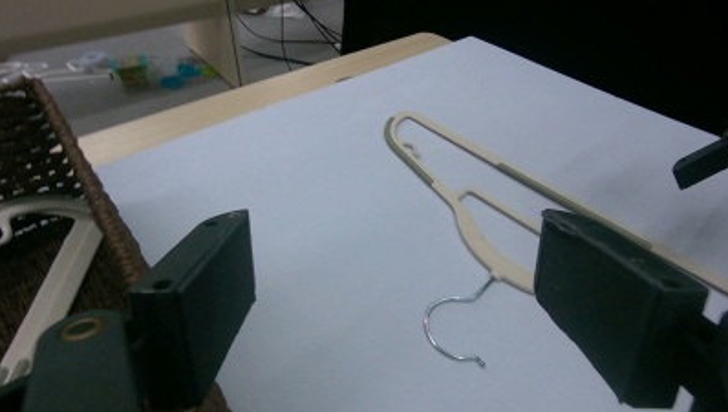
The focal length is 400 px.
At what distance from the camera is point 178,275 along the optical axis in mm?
69

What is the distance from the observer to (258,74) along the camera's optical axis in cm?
185.6

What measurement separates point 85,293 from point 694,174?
1.523 feet

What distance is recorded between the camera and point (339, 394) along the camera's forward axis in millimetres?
242

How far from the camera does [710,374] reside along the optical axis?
0.059 metres

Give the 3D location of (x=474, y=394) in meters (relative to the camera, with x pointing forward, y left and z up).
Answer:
(0.247, -0.069, -0.118)

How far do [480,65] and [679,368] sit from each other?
58.5 centimetres

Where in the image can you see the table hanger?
(471, 233)

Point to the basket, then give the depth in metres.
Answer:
(41,151), 0.285 metres

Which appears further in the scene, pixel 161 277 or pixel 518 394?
pixel 518 394

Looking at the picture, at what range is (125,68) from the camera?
1.723 m

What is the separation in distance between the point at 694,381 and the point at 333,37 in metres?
2.309

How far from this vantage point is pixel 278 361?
0.255 m

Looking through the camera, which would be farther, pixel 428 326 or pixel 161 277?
pixel 428 326

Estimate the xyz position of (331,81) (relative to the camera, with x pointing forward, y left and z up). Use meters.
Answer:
(0.567, 0.046, 0.178)

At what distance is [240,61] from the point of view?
170.5 centimetres

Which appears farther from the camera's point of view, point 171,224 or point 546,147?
point 546,147

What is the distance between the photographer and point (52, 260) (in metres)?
0.294

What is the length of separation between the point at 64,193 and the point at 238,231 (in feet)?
0.999
